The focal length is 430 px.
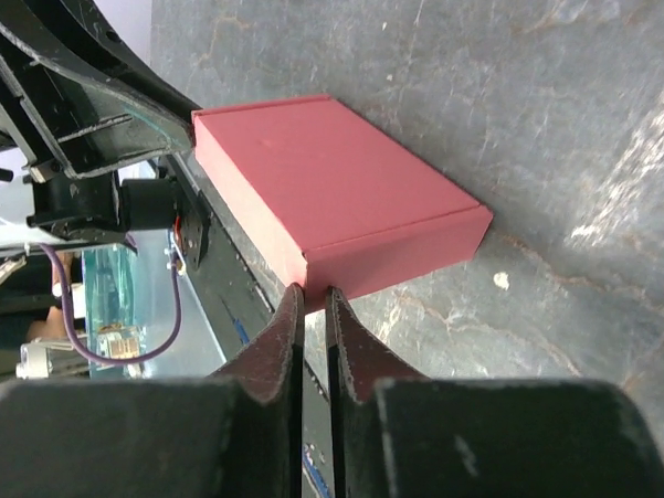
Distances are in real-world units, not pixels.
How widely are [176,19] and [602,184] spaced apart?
516 millimetres

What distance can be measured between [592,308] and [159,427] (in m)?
0.150

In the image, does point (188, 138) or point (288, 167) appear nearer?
point (288, 167)

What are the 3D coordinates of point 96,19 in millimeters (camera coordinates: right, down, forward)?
(-132, -129, 235)

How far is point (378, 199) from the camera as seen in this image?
0.165 m

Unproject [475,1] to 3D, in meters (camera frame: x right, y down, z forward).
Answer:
(0.057, -0.098, 0.169)

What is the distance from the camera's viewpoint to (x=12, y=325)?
1210mm

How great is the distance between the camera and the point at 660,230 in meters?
0.126

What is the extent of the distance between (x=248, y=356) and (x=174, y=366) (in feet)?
2.028

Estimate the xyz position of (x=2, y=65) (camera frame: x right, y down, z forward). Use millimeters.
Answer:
(-168, -94, 214)

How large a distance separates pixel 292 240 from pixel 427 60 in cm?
11.1

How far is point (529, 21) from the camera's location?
15.2cm

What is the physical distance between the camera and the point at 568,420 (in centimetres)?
3.3

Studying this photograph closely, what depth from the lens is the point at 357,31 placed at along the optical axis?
23.0 cm

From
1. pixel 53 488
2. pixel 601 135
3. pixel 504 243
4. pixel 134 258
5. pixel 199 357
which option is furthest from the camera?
pixel 134 258

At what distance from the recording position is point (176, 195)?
0.506m

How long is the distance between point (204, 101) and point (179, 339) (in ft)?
1.107

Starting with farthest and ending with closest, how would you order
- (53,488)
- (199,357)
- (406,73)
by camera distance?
(199,357) → (406,73) → (53,488)

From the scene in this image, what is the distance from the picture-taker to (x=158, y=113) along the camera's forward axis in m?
0.215

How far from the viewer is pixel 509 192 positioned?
6.50 inches

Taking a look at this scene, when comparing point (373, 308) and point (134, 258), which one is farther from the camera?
point (134, 258)

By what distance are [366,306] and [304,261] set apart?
0.116 metres
